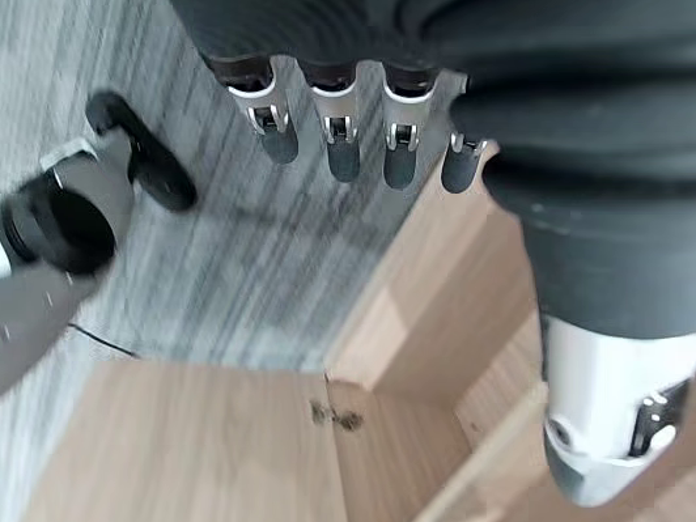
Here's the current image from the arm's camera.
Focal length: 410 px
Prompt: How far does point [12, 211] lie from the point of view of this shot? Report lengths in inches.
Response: 13.3 inches

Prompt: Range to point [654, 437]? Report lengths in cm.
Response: 5.7 centimeters

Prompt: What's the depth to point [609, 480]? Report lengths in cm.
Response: 6.4 centimeters

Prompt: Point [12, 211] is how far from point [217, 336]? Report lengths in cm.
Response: 49.6 centimeters

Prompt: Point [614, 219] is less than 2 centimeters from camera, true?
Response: no

